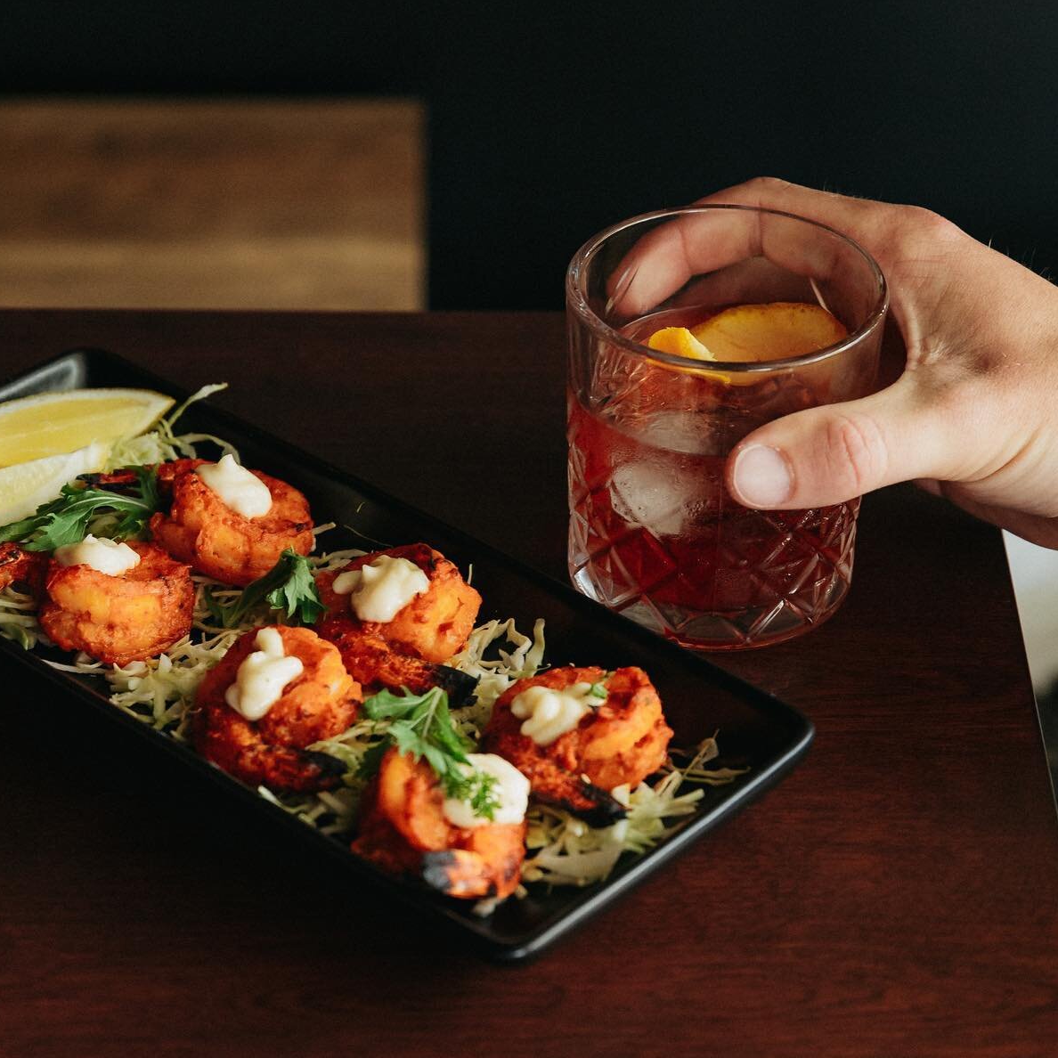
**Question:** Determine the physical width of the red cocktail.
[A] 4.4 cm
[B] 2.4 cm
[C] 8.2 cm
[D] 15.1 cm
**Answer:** [C]

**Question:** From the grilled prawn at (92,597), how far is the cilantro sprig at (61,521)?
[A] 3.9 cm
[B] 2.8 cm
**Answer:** [A]

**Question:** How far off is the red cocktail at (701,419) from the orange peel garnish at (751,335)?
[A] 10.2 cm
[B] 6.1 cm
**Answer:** [B]

